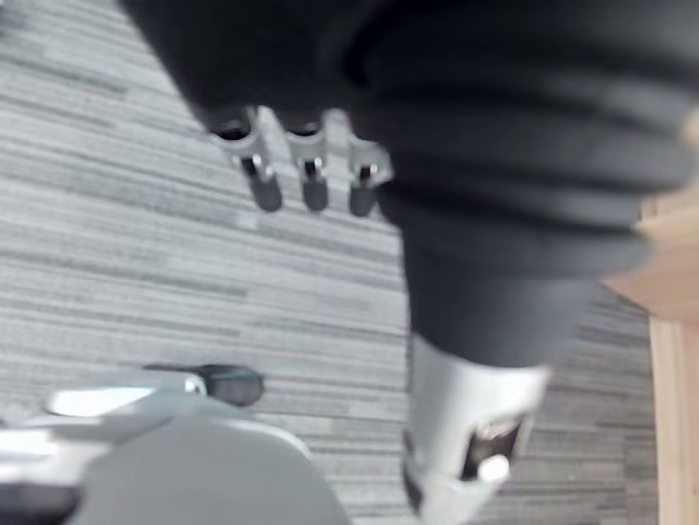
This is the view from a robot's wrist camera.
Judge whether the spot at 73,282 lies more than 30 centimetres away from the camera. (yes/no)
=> Yes.
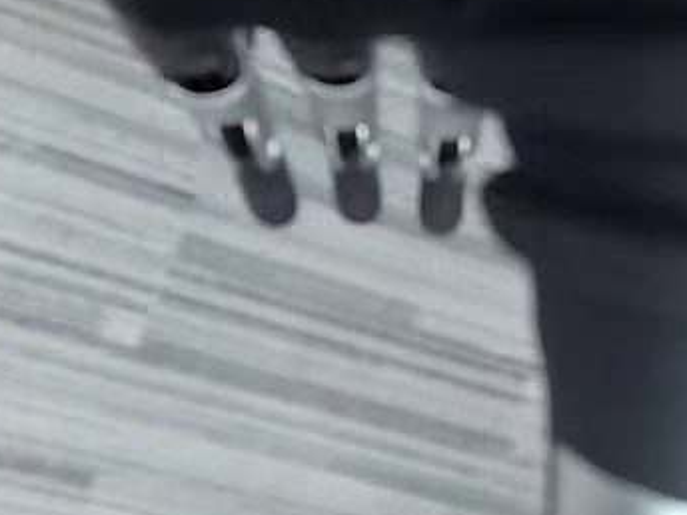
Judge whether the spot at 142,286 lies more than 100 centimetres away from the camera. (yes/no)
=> No.
